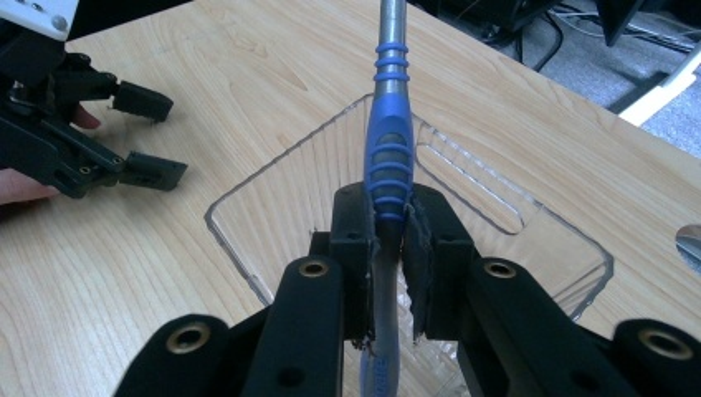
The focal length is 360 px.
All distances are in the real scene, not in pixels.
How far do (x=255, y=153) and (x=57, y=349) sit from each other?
17.8 centimetres

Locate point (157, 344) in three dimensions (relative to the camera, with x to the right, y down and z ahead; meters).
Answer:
(-0.031, 0.023, 0.057)

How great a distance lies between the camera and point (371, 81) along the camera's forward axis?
35.1 centimetres

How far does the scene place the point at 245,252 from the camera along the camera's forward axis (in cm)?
15.1

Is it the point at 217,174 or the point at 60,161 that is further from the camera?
the point at 217,174

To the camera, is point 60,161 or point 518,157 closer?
point 60,161

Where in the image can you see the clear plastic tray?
(248,187)

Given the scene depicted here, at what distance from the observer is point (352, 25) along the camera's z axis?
41.2 centimetres

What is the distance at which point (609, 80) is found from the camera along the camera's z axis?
54.72 inches

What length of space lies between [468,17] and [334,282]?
1.825 m

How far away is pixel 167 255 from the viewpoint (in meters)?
0.239

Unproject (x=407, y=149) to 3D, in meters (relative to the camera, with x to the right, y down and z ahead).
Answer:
(0.015, -0.013, 0.096)

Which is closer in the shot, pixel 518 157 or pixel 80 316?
pixel 80 316

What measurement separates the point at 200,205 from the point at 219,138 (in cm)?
7.1

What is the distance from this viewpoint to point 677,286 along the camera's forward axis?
0.737ft

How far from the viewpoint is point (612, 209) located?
0.854 feet

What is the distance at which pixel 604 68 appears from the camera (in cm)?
143.2

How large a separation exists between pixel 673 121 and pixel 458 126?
140.4cm
